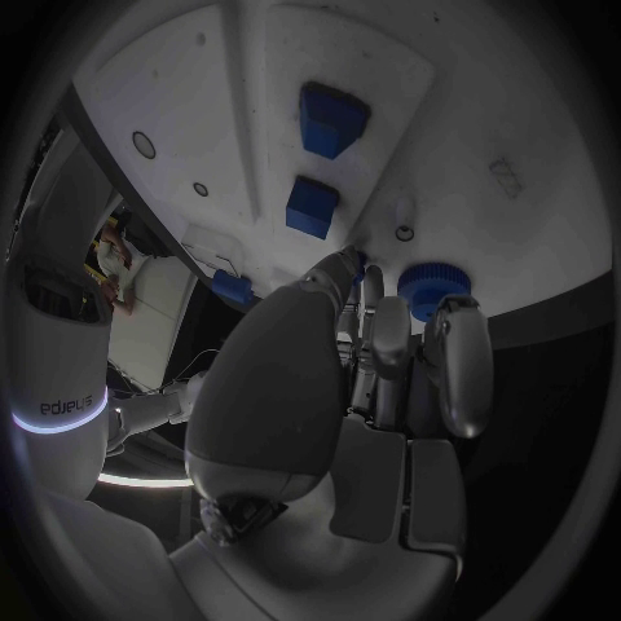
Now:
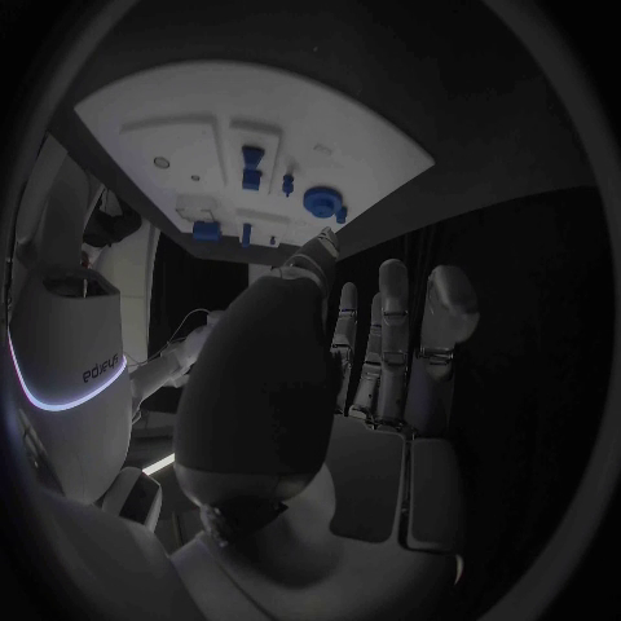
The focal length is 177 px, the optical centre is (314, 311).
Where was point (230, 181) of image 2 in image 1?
[266, 214]
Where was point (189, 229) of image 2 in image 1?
[211, 275]
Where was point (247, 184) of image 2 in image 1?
[296, 215]
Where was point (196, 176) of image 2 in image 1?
[201, 187]
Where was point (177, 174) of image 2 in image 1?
[172, 177]
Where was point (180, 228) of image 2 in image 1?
[203, 271]
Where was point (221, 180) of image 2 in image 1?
[246, 204]
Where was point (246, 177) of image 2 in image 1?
[295, 199]
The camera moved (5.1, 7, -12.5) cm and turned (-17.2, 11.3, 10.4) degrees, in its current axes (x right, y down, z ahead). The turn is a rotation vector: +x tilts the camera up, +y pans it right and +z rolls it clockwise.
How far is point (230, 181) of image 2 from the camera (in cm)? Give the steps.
In image 1: (266, 214)
Lens distortion: too large to triangulate
Estimated depth ≈ 21.6 cm
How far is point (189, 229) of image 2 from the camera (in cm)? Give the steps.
In image 1: (211, 275)
Lens distortion: too large to triangulate
Estimated depth ≈ 38.8 cm
